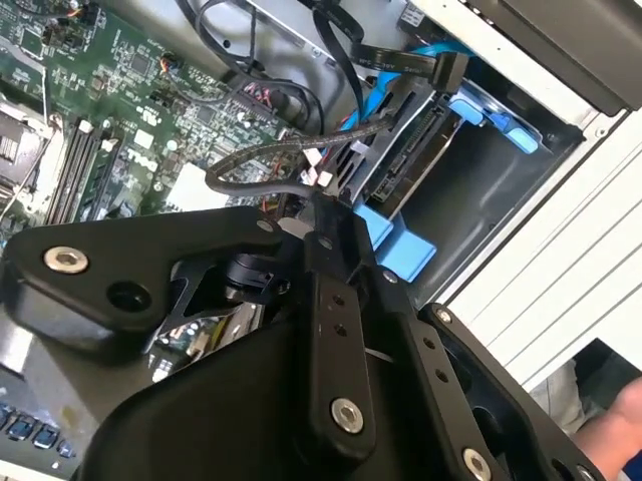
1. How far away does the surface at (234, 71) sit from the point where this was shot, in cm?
31.2 cm
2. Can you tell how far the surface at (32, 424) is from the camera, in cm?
33.4 cm
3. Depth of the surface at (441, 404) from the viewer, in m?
0.075 m
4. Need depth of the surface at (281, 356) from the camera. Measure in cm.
8.1 cm
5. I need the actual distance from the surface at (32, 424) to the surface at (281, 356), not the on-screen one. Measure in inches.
14.6 in
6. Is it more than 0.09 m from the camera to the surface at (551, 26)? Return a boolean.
true
